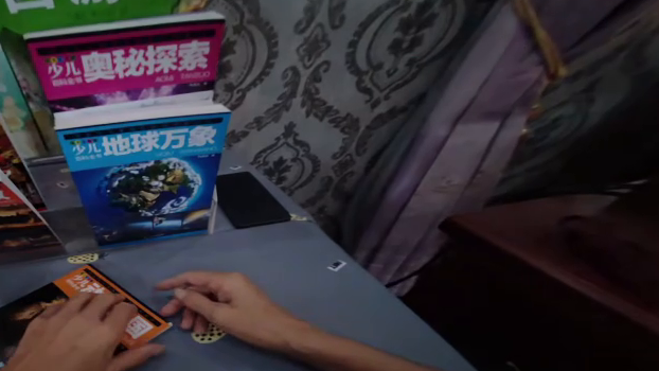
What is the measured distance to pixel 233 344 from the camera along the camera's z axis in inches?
11.01

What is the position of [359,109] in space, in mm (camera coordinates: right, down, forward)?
(43, -198, 901)

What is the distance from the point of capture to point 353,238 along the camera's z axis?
1.178 meters

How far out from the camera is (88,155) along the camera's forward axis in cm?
26.4

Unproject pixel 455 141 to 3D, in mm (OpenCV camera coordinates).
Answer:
(221, -100, 974)

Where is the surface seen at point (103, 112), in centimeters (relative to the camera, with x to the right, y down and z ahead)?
(-17.7, -9.6, 27.7)

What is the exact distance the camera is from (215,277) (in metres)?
0.281

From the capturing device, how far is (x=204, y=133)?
0.314 m

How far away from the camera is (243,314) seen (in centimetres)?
25.5

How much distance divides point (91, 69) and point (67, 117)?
5.0cm

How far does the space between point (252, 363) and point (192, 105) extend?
12.02 inches

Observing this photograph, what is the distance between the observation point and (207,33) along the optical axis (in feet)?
0.970

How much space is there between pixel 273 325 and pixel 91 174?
0.245 meters

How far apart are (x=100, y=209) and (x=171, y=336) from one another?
0.194m

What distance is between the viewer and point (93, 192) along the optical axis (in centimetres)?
29.3

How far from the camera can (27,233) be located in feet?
0.930
